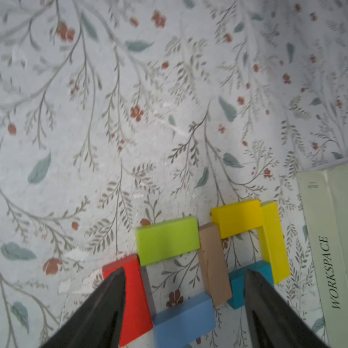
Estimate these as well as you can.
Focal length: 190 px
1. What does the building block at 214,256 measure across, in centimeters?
about 2.8 cm
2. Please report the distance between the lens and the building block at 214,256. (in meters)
about 0.205 m
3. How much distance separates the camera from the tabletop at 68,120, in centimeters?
about 17.2 cm
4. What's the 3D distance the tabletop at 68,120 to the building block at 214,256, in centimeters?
about 18.6 cm
